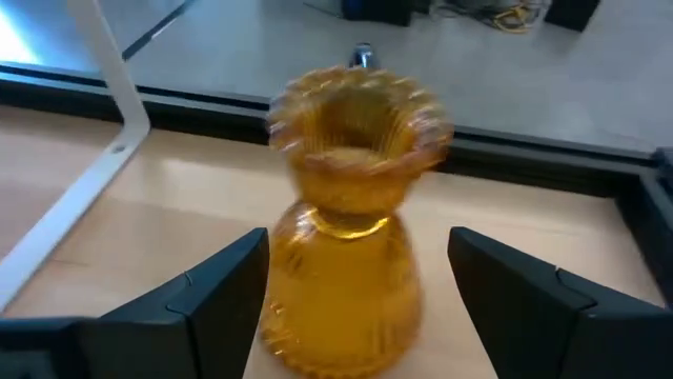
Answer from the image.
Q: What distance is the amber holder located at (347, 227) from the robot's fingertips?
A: about 14 millimeters
